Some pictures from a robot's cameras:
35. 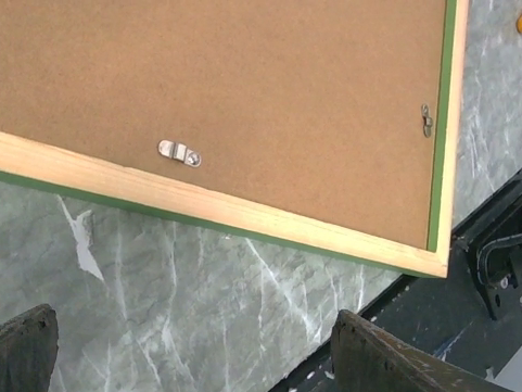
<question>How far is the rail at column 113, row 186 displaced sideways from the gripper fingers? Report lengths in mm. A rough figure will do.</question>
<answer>left: 37</answer>
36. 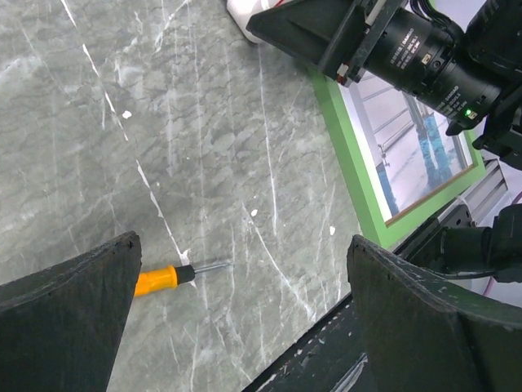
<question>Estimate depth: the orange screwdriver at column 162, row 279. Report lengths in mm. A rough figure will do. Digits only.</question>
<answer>264</answer>
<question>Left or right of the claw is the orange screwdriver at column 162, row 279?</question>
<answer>left</answer>
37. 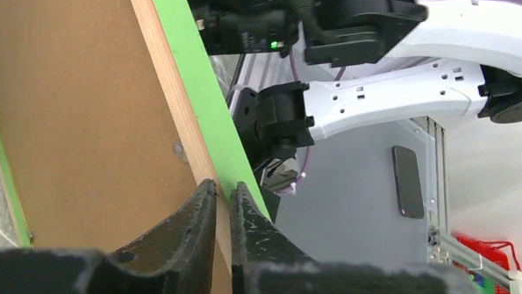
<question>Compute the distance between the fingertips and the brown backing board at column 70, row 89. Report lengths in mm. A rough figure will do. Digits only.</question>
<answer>143</answer>
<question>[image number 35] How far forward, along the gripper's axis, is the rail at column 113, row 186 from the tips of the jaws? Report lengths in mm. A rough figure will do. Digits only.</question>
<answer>70</answer>
